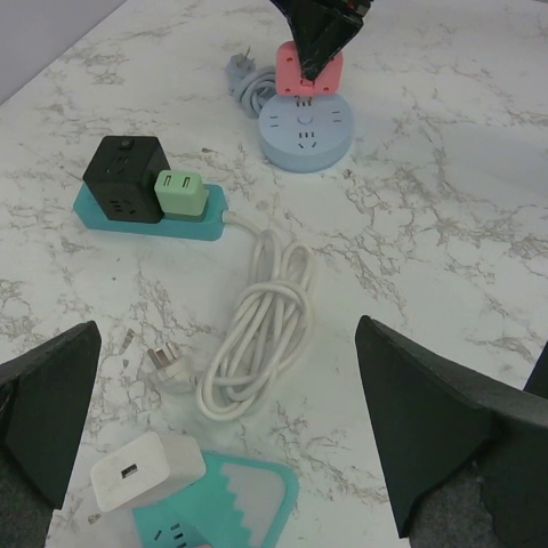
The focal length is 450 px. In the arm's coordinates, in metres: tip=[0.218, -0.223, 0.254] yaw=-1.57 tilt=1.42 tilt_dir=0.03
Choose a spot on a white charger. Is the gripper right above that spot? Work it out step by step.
White charger: pixel (158, 465)
Going straight down, the gripper lands at: (284, 453)
Gap right in the image ~ -0.071 m
Gap up in the image ~ -0.020 m
Image right, in the arm's axes = (cos(yaw), sin(yaw)) = (cos(-1.57), sin(-1.57)) = (0.001, -1.000)
Image up, in the arm's axes = (-sin(yaw), cos(yaw)) = (1.000, 0.001)
Move = gap right * image right + gap up * image up = -0.071 * (0.001, -1.000) + (-0.020) * (1.000, 0.001) = (-0.020, 0.071) m
Target = tip + move = (0.218, -0.223) + (-0.020, 0.071) = (0.198, -0.152) m
Length of the move = sqrt((-0.020)**2 + 0.071**2) = 0.074 m
Lined up (within 0.02 m)? 0.074 >= 0.02, so no
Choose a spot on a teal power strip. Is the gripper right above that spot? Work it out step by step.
Teal power strip: pixel (206, 228)
Going straight down, the gripper lands at: (284, 453)
Gap right in the image ~ -0.062 m
Gap up in the image ~ 0.206 m
Image right, in the arm's axes = (cos(yaw), sin(yaw)) = (cos(-1.57), sin(-1.57)) = (0.001, -1.000)
Image up, in the arm's axes = (-sin(yaw), cos(yaw)) = (1.000, 0.001)
Move = gap right * image right + gap up * image up = -0.062 * (0.001, -1.000) + 0.206 * (1.000, 0.001) = (0.206, 0.062) m
Target = tip + move = (0.218, -0.223) + (0.206, 0.062) = (0.424, -0.161) m
Length of the move = sqrt(0.206**2 + 0.062**2) = 0.215 m
Lined up (within 0.02 m)? 0.215 >= 0.02, so no
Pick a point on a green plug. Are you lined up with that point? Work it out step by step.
Green plug: pixel (180, 191)
Going straight down, the gripper lands at: (284, 453)
Gap right in the image ~ -0.072 m
Gap up in the image ~ 0.209 m
Image right, in the arm's axes = (cos(yaw), sin(yaw)) = (cos(-1.57), sin(-1.57)) = (0.001, -1.000)
Image up, in the arm's axes = (-sin(yaw), cos(yaw)) = (1.000, 0.001)
Move = gap right * image right + gap up * image up = -0.072 * (0.001, -1.000) + 0.209 * (1.000, 0.001) = (0.209, 0.072) m
Target = tip + move = (0.218, -0.223) + (0.209, 0.072) = (0.427, -0.151) m
Length of the move = sqrt(0.209**2 + 0.072**2) = 0.221 m
Lined up (within 0.02 m)? 0.221 >= 0.02, so no
